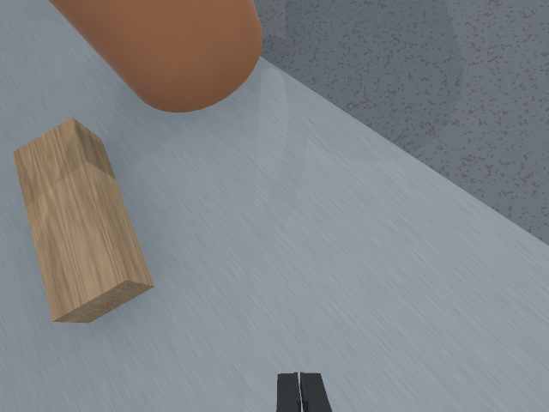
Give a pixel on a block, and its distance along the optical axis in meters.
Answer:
(79, 225), 0.179 meters

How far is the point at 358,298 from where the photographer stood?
16.6 cm

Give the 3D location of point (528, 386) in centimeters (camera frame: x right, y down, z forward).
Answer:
(9.8, 7.0, 14.2)

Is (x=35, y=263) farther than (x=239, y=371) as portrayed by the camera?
Yes

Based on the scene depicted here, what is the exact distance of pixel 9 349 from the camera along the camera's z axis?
19.4 cm

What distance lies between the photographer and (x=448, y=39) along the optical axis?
0.648 ft

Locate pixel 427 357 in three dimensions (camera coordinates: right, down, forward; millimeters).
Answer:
(63, 63, 153)

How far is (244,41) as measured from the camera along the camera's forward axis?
19.9 cm

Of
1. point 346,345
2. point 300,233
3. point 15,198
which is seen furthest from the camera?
point 15,198

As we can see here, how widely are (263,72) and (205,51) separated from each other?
0.144ft

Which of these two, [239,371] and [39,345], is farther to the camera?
[39,345]

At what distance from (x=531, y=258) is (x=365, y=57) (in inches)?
5.07

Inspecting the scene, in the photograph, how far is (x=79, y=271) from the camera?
17.1 cm

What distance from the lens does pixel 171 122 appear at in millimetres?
219

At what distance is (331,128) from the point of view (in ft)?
0.64

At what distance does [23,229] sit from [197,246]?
0.11 m

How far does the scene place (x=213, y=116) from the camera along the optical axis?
0.701ft

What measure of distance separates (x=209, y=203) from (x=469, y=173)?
129mm
